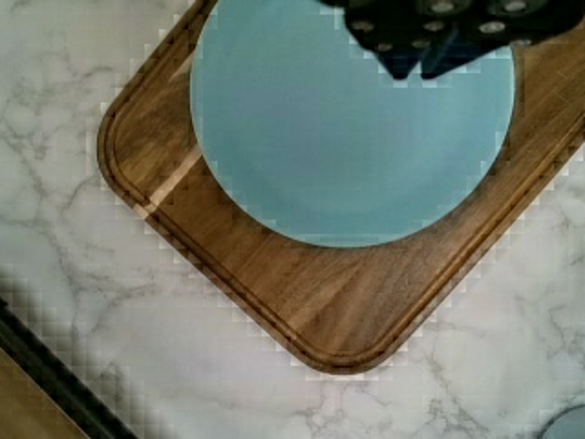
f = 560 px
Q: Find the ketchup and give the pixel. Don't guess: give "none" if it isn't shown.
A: none
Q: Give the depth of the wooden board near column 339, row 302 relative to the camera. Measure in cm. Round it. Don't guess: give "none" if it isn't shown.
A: The wooden board near column 339, row 302 appears at a camera distance of 46 centimeters.
